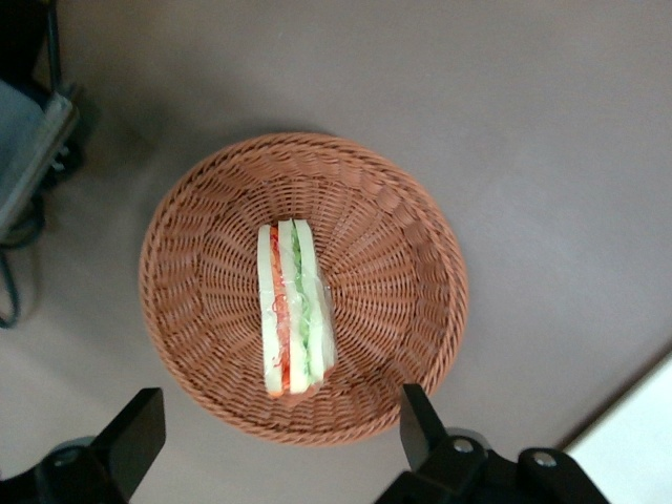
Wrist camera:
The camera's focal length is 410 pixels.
In the real world, the longest dimension of the sandwich is about 15 centimeters.
The width across the sandwich works out to 5 centimeters.
Of the sandwich and the round reddish-brown basket, the one nearer the lens is the sandwich.
